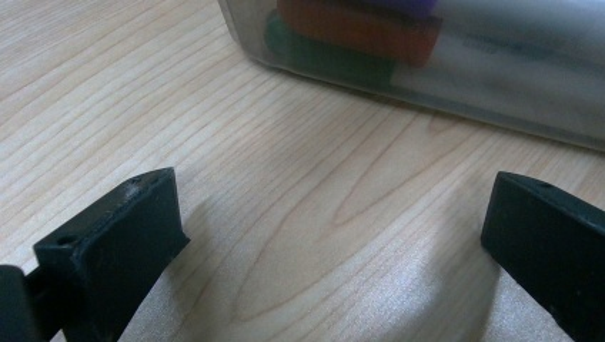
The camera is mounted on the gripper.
straight-line distance the container wall seen at <500, 107> to the spot at pixel <370, 89>: 45 mm
the container wall seen at <500, 107> distance from viewpoint: 108 mm
depth at the spot at pixel <440, 138>: 116 mm
estimated depth of the spot at pixel <385, 120>: 118 mm
the spot at pixel <370, 89> depth: 117 mm
the spot at pixel <308, 143> distance from viewpoint: 113 mm
